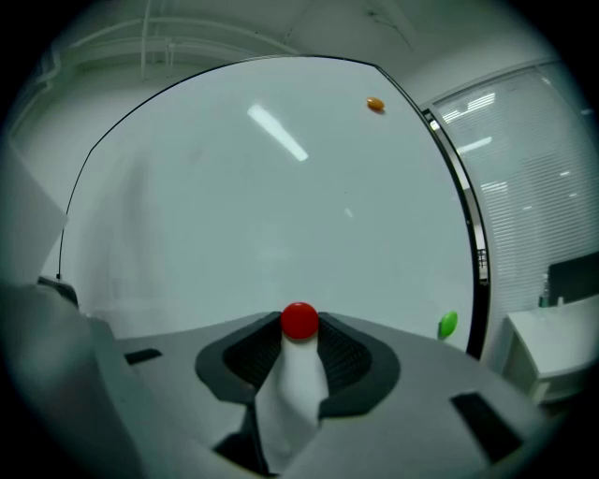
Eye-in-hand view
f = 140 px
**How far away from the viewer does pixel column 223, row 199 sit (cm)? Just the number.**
12.2

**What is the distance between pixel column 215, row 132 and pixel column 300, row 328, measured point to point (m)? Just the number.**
0.237

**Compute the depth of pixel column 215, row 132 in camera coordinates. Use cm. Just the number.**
13.8

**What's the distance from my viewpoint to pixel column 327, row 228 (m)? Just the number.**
0.119

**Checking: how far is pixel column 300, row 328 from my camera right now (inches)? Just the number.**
4.0

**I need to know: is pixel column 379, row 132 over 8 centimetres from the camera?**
Yes.

